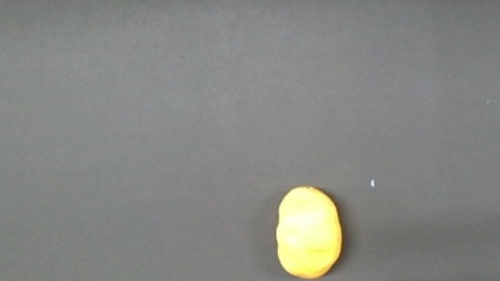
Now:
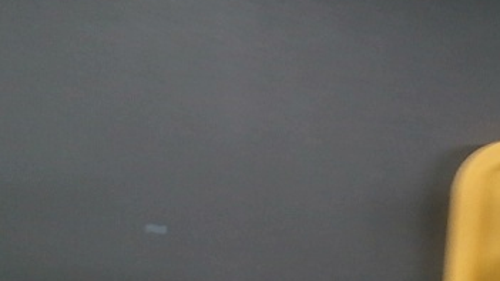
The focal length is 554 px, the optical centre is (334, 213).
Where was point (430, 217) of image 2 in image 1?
out of view
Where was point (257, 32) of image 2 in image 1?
[441, 30]
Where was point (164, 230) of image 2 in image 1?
[380, 186]
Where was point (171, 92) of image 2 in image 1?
[380, 81]
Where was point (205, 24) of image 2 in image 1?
[402, 29]
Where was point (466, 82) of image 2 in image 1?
out of view
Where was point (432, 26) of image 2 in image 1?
out of view
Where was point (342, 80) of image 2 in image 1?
out of view
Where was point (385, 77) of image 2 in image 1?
out of view
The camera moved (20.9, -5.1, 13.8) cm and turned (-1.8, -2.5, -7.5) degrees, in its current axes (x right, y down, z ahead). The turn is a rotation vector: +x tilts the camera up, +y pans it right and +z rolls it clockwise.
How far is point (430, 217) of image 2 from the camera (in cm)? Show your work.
Match in image 1: out of view, so can't triangulate
Depth by eye ~ 41.1 cm
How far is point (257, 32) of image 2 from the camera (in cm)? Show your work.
Match in image 1: (441, 30)
Lens distortion: small
Without the rotation = (441, 30) rotated by (1.8, 2.5, 7.5) degrees = (492, 26)
Parallax in x = 492 - 257 = 235 px
Pixels from centre = 492 - 334 = 158 px
Depth = (focal length * move right - pixels from centre * move ahead) / parallax = (554 * 20.9 - 158 * 13.8) / 235 = (11578.6 - 2180.4) / 235 = 9398.2 / 235 = 40.0 cm
